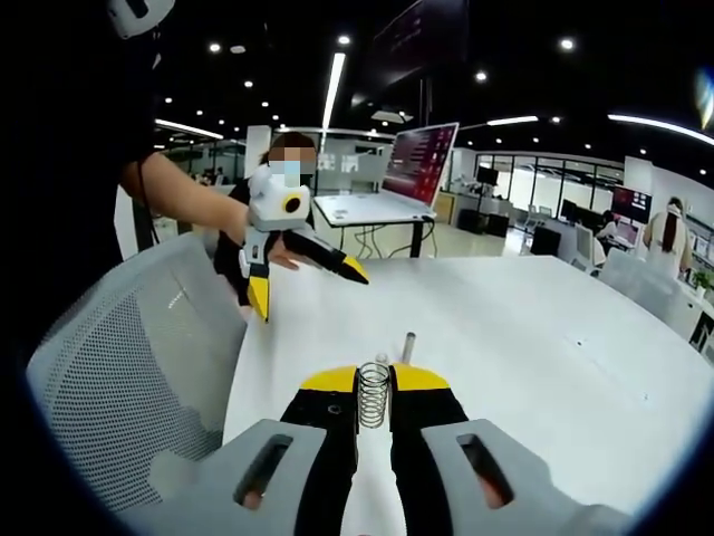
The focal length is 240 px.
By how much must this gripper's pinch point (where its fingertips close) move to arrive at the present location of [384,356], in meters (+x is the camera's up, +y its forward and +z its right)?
(-0.067, 0.181, 0.020)

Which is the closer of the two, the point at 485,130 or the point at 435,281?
the point at 435,281

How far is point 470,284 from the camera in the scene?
56.6 centimetres

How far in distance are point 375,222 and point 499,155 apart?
252.34 inches

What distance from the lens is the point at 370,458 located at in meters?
0.170

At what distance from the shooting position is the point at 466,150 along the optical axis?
17.731 ft

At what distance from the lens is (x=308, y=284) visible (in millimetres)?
510

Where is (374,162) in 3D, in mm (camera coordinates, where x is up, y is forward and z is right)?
(2399, 5313, 184)

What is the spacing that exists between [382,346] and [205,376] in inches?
9.89

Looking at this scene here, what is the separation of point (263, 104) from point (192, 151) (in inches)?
86.39

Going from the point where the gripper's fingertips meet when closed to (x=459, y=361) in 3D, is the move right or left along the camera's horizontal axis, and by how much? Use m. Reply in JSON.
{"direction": "right", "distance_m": 0.132}

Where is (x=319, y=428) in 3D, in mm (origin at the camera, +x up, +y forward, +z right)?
(-52, 60, -15)

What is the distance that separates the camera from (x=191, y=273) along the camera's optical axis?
260mm

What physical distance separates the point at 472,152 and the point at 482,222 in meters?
2.109

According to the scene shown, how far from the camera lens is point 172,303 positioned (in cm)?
20.9

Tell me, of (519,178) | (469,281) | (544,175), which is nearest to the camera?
(469,281)

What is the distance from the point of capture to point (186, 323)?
222 mm

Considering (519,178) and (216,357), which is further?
(519,178)

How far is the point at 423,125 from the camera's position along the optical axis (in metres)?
0.647

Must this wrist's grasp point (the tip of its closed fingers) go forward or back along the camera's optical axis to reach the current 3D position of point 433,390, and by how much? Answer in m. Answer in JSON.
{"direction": "back", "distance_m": 0.044}

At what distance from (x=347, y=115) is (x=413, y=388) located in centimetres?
605.0

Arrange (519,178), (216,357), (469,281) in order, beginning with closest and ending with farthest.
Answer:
(216,357) → (469,281) → (519,178)

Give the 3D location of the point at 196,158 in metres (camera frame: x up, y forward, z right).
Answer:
(2.605, 4.341, -4.215)

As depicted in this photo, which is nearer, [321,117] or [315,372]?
[315,372]

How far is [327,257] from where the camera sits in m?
0.332

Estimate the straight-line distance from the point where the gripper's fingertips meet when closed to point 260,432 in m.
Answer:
0.082

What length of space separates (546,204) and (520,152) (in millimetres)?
1524
